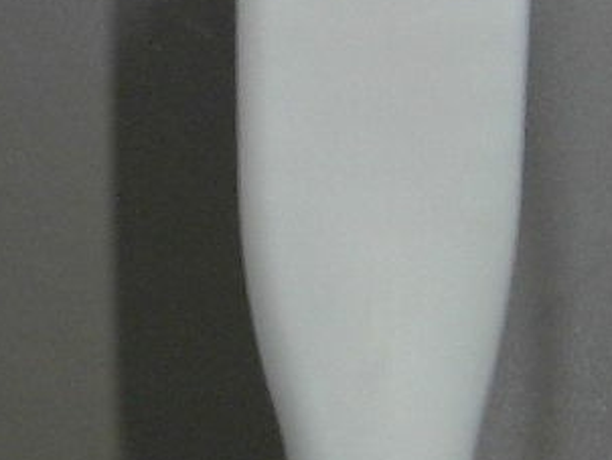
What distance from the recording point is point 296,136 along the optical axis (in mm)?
120

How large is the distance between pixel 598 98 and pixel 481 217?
102 millimetres

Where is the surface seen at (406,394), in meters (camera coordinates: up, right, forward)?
(-0.021, 0.013, 0.124)

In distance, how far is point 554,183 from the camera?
21.4 centimetres

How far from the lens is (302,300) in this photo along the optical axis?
12.3 cm

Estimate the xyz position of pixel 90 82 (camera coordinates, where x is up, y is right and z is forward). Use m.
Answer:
(0.033, -0.048, 0.207)

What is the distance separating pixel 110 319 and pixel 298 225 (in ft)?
0.341

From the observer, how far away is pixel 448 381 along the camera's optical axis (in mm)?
125

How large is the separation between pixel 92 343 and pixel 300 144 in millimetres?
112

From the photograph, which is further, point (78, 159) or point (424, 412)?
point (78, 159)

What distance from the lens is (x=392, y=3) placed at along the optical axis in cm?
11.7

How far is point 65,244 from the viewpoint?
0.212 metres

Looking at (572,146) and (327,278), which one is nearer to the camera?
(327,278)

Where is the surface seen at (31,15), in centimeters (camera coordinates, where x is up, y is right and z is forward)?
(4.8, -6.1, 20.5)

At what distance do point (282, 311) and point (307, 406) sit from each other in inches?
0.50

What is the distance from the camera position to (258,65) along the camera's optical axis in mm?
122

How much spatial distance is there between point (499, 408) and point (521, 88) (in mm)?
112

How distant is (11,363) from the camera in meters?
0.215

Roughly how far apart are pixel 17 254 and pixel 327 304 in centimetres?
11.2

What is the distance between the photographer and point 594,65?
0.692ft

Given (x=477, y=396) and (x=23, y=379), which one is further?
(x=23, y=379)
